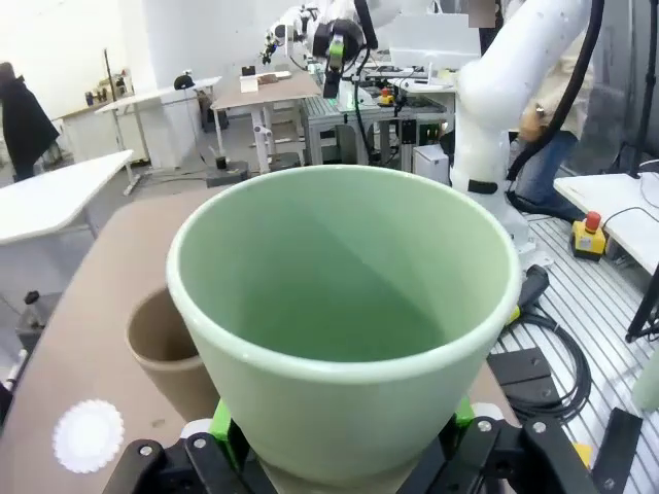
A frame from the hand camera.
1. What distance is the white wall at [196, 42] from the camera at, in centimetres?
424.7
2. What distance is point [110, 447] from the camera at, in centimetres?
30.2
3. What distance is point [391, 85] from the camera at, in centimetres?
223.2
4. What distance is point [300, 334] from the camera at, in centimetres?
13.7
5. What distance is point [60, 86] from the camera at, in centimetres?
373.6
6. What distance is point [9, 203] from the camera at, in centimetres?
100.9
